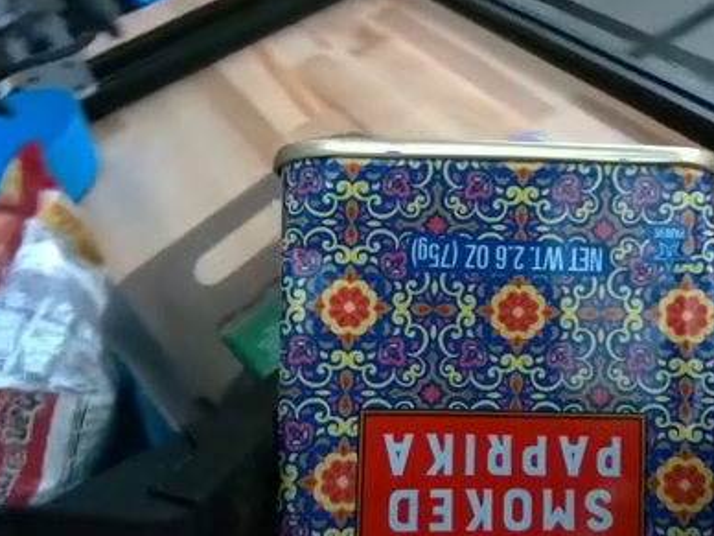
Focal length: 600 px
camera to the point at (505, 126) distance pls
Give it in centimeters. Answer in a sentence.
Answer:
The point at (505, 126) is at a depth of 38.9 centimetres.
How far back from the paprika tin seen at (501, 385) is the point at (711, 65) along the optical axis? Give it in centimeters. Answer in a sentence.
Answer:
In this image, the point at (711, 65) is behind the paprika tin seen at (501, 385) by roughly 156.2 centimetres.
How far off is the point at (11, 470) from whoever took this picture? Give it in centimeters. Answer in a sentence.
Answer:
The distance between the lens and the point at (11, 470) is 24.1 centimetres.
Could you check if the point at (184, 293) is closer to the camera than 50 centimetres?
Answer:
yes
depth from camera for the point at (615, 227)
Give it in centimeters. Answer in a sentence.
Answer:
The camera depth at the point at (615, 227) is 7.7 centimetres.
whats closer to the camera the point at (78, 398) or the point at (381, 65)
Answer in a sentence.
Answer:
Looking at the point at (78, 398) and the point at (381, 65), the camera sits closer to the point at (78, 398).
